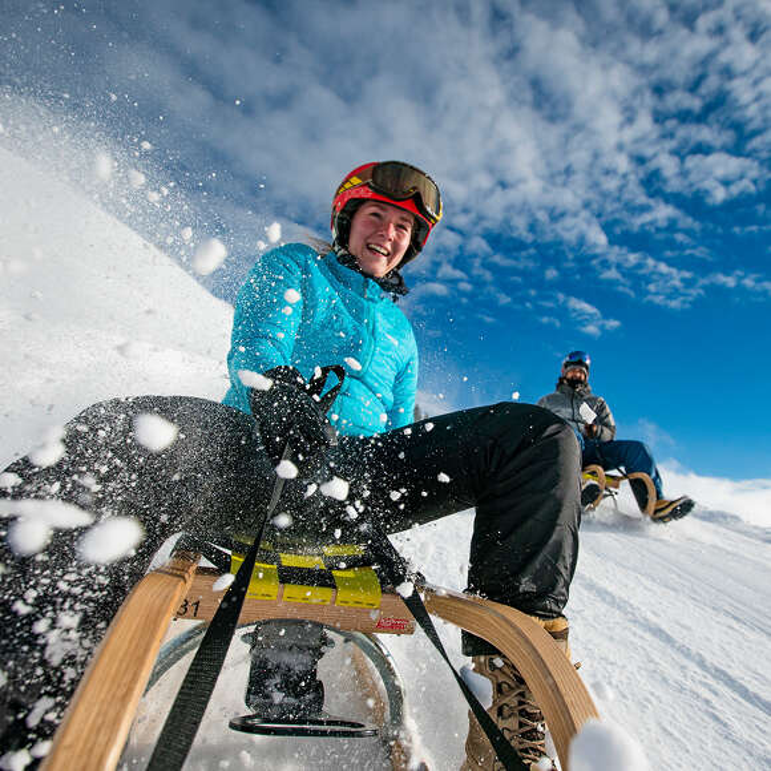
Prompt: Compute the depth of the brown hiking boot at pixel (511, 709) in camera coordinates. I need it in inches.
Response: 29.4

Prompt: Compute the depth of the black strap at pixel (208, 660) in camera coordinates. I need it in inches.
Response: 20.1

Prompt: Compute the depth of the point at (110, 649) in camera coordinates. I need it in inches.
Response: 19.3

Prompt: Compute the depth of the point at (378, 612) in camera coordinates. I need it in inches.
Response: 32.1

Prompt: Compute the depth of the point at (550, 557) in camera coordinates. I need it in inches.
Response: 31.1

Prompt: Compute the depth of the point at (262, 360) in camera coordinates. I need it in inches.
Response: 37.5

